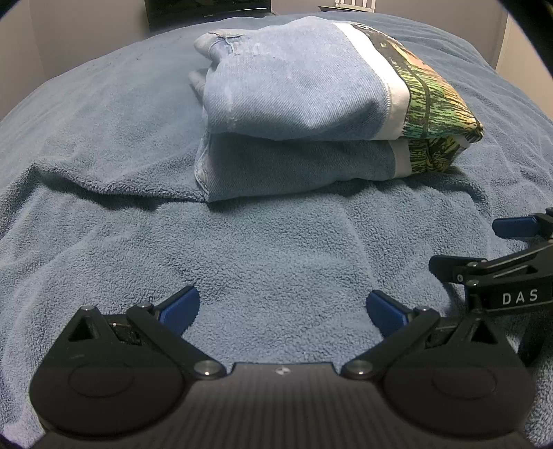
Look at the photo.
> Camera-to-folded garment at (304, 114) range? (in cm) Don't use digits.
fourteen centimetres
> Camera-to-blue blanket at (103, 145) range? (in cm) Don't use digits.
nineteen centimetres
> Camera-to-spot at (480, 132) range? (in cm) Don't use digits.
fifteen centimetres
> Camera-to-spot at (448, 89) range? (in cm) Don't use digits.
fifteen centimetres
